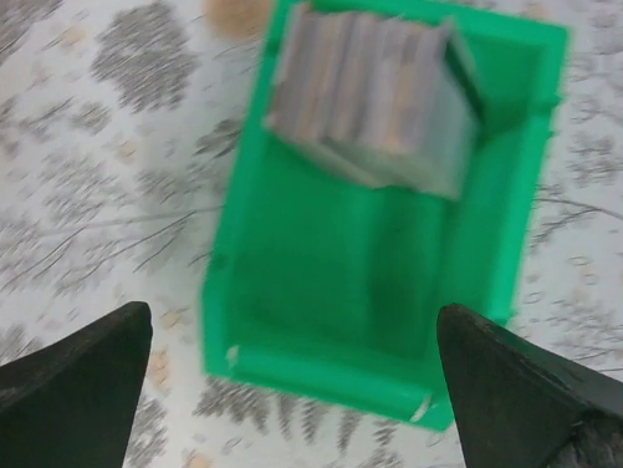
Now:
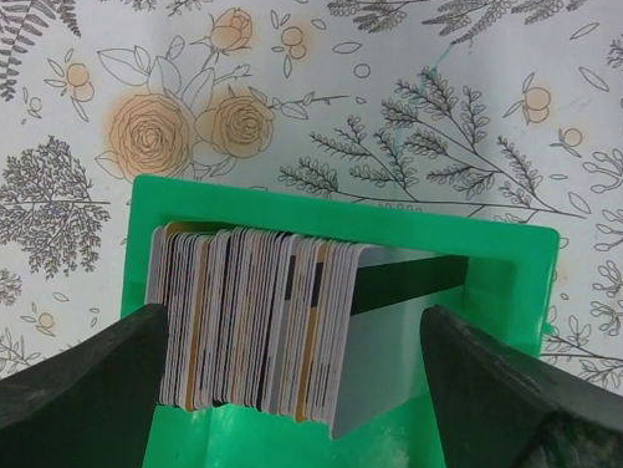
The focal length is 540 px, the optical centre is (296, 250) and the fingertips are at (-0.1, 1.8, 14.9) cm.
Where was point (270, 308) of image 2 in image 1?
[372, 66]
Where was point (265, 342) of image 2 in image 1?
[367, 91]
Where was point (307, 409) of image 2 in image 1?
[394, 141]
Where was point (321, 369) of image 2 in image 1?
[410, 112]
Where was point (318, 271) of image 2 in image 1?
[410, 42]
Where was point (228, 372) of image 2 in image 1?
[336, 110]
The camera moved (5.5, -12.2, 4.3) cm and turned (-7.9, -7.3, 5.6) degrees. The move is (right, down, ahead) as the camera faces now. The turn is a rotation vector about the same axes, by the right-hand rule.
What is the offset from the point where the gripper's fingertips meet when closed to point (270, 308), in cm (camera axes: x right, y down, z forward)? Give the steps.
In image 1: (372, 66)
Lens distortion: small
Without the rotation = (372, 66) rotated by (7.9, 7.3, -5.6) degrees = (427, -39)
Disparity in y = -39 - 308 = -347 px
Pixels from centre = -39 - 250 = -289 px
Depth = (focal length * move down - pixels from centre * move ahead) / disparity = (540 * (-12.2) - (-289) * 4.3) / (-347) = (-6588 - (-1242.7)) / (-347) = -5345.3 / (-347) = 15.4 cm
Right of the camera = (x - centre x) * depth / focal length = (270 - 296) * 15.4 / 540 = -0.7 cm
Down from the camera = (y - centre y) * depth / focal length = (308 - 250) * 15.4 / 540 = 1.7 cm
Offset = (right, down, depth) - fingertips = (-0.7, 1.7, 15.4) - (-0.1, 1.8, 14.9) = (-0.6, -0.1, 0.5) cm
Is that point where the fingertips would close? yes
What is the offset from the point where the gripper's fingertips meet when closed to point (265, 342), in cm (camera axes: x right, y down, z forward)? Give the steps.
In image 1: (367, 91)
Lens distortion: small
Without the rotation = (367, 91) rotated by (7.9, 7.3, -5.6) degrees = (423, -9)
Disparity in y = -9 - 342 = -351 px
Pixels from centre = -9 - 250 = -259 px
Depth = (focal length * move down - pixels from centre * move ahead) / disparity = (540 * (-12.2) - (-259) * 4.3) / (-351) = (-6588 - (-1113.7)) / (-351) = -5474.3 / (-351) = 15.6 cm
Right of the camera = (x - centre x) * depth / focal length = (265 - 296) * 15.6 / 540 = -0.9 cm
Down from the camera = (y - centre y) * depth / focal length = (342 - 250) * 15.6 / 540 = 2.7 cm
Offset = (right, down, depth) - fingertips = (-0.9, 2.7, 15.6) - (-0.1, 1.8, 14.9) = (-0.8, 0.9, 0.7) cm
Is that point where the fingertips would close? maybe
